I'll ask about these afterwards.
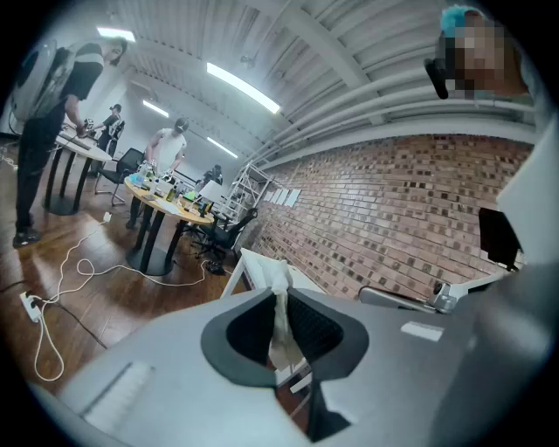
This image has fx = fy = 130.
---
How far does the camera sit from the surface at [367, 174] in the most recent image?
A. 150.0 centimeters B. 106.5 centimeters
B. 106.5 centimeters
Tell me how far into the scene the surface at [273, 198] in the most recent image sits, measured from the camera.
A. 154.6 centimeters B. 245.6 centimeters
B. 245.6 centimeters
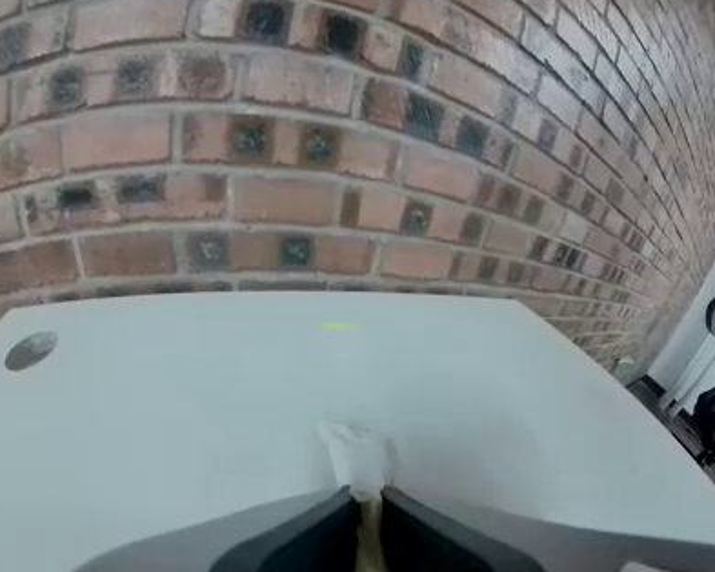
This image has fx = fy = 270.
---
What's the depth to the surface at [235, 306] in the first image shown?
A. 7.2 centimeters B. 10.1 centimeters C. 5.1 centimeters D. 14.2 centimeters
A. 7.2 centimeters
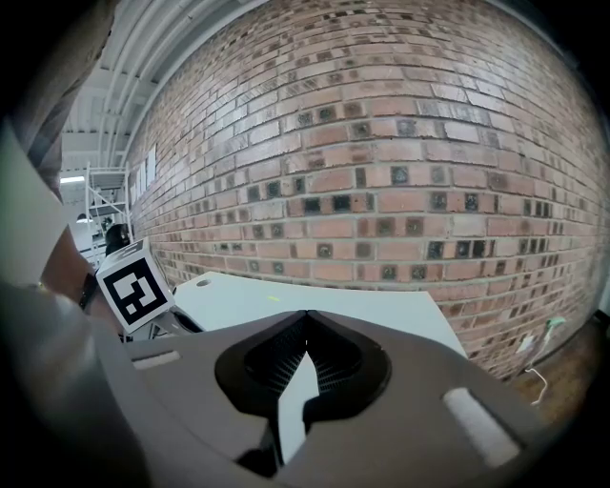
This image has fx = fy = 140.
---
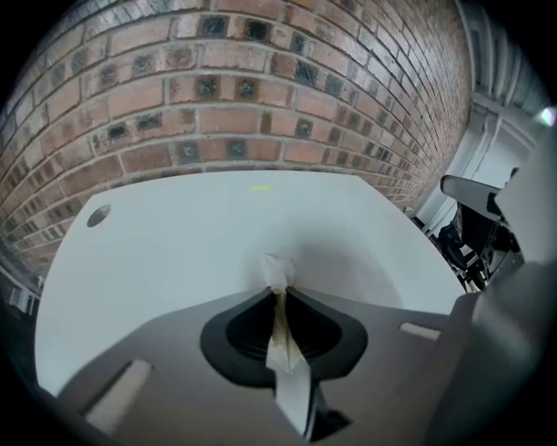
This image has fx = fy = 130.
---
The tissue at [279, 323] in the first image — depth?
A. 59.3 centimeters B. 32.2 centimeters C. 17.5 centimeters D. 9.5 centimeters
D. 9.5 centimeters
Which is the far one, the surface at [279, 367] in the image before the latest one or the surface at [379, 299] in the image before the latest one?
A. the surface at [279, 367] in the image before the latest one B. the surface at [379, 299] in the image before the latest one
B. the surface at [379, 299] in the image before the latest one
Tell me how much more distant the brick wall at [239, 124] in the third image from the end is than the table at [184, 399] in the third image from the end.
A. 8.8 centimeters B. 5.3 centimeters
A. 8.8 centimeters
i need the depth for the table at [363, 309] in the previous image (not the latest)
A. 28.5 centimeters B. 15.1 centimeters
A. 28.5 centimeters
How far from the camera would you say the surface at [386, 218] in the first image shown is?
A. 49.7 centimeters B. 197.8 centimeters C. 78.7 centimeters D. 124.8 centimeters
C. 78.7 centimeters
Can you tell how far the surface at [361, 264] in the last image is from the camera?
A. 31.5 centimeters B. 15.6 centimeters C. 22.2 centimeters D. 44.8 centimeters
B. 15.6 centimeters
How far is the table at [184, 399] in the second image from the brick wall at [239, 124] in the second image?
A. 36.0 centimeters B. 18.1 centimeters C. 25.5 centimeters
C. 25.5 centimeters
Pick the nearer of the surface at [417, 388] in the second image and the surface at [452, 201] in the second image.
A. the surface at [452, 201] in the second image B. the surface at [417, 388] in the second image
B. the surface at [417, 388] in the second image
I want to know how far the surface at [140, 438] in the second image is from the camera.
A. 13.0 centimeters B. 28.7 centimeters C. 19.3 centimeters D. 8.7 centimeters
A. 13.0 centimeters
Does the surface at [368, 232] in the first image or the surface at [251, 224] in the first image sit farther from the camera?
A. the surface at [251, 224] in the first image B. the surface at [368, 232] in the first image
A. the surface at [251, 224] in the first image
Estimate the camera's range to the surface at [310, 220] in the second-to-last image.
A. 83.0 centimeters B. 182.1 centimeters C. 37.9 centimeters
C. 37.9 centimeters
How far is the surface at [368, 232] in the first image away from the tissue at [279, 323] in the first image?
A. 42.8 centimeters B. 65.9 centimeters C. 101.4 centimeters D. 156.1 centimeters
C. 101.4 centimeters
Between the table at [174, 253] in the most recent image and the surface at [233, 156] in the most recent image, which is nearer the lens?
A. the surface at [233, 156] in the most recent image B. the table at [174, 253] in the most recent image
B. the table at [174, 253] in the most recent image
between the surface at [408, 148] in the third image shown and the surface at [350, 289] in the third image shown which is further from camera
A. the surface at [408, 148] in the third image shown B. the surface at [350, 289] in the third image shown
B. the surface at [350, 289] in the third image shown
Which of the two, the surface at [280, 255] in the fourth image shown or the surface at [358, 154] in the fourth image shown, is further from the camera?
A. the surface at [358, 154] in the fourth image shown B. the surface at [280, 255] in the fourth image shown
A. the surface at [358, 154] in the fourth image shown
